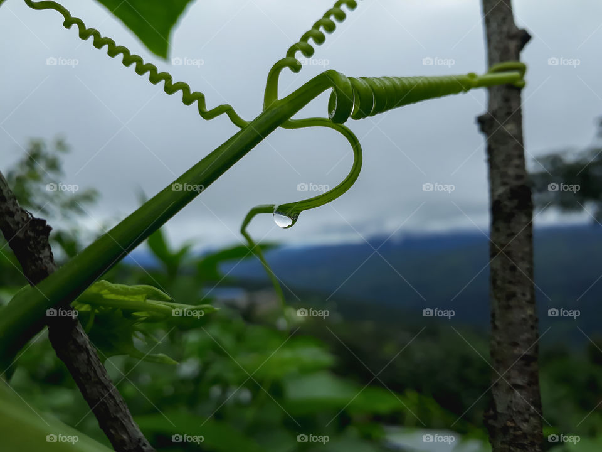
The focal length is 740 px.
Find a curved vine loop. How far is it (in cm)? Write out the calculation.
Pixel: (306, 204)
Edges: (261, 262), (345, 127)
Size in pixels = √((345 - 261)² + (262 - 127)²) = 159 px
True size ≈ 3.5 cm
Distance from the camera = focal length · true size / size in pixels = 740 · 3.5 / 159 = 16.3 cm
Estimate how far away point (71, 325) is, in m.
0.139
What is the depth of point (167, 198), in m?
0.139
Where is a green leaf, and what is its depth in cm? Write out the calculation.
Pixel: (125, 292)
Edges: (86, 290), (170, 297)
Size in pixels = √((170 - 86)² + (297 - 290)²) = 84 px
True size ≈ 1.8 cm
Distance from the camera = focal length · true size / size in pixels = 740 · 1.8 / 84 = 15.9 cm
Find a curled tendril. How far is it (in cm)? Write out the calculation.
Pixel: (413, 90)
Edges: (328, 105), (524, 71)
Size in pixels = √((524 - 328)² + (105 - 71)²) = 199 px
True size ≈ 4.3 cm
Distance from the camera = focal length · true size / size in pixels = 740 · 4.3 / 199 = 16.0 cm
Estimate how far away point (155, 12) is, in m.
0.197
